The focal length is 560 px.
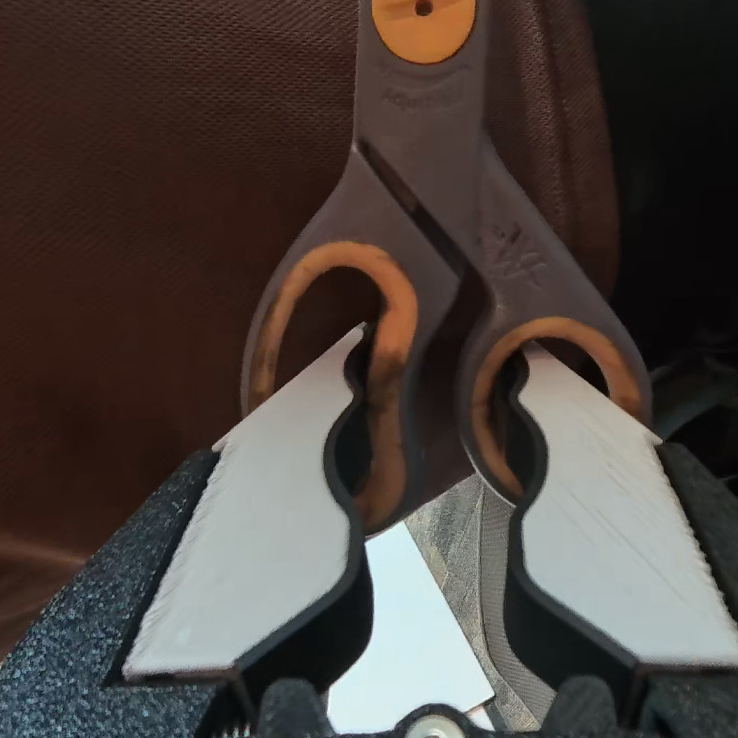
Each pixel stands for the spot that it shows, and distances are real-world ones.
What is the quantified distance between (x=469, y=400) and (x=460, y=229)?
0.035 m

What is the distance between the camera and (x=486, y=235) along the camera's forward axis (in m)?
0.106

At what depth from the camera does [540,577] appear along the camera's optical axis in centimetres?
6.9

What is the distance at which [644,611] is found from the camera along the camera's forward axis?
0.209 feet

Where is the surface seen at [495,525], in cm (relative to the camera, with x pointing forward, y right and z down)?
(34.7, 8.3, 10.0)

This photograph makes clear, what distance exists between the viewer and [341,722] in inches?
71.12

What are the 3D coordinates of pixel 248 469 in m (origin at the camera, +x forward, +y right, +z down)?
(0.092, -0.018, 0.016)

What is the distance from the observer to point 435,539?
7.014ft

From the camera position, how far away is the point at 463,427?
11.9cm

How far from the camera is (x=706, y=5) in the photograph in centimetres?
27.5

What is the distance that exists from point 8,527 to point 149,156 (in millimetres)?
92

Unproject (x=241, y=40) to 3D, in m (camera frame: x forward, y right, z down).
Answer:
(0.134, -0.027, -0.073)

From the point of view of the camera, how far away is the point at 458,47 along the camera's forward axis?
0.095m

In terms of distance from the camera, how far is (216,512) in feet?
0.277
